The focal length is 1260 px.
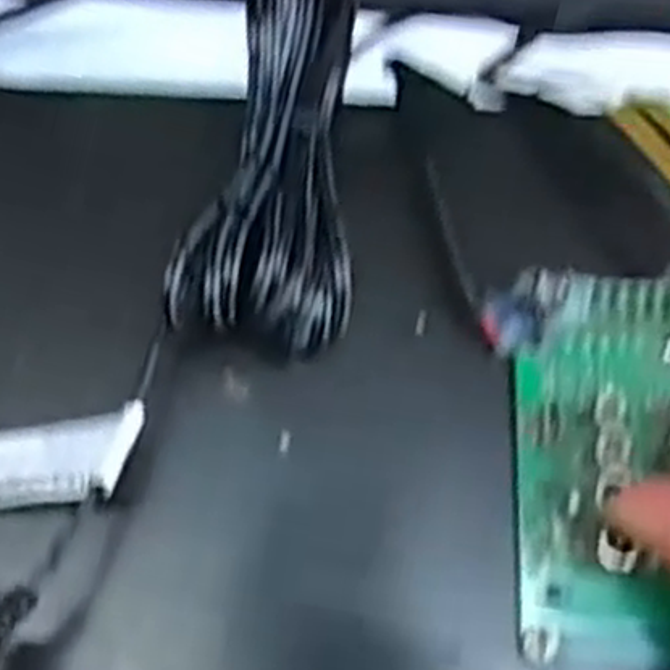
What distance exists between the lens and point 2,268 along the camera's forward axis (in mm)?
281

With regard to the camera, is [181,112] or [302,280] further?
[181,112]

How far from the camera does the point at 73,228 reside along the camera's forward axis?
0.28m

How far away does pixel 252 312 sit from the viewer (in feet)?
0.85

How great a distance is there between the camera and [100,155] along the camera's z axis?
0.949 feet

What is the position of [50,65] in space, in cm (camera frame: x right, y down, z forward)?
(-7.9, -7.5, 33.9)

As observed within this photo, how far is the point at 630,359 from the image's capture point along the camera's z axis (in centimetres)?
27.9

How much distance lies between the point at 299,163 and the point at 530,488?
3.34 inches

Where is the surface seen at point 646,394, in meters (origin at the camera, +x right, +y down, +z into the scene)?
(0.066, 0.013, 0.278)

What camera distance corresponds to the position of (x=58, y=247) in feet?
0.93

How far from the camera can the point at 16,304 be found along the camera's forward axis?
27.9cm

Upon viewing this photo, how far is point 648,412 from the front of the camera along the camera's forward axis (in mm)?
277

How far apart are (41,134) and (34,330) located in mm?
48

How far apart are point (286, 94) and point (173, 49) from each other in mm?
84

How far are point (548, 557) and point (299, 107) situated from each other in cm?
11.0

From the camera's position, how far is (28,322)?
0.28m

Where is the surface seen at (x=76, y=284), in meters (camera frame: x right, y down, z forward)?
(-0.059, -0.011, 0.281)

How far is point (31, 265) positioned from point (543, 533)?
0.414ft
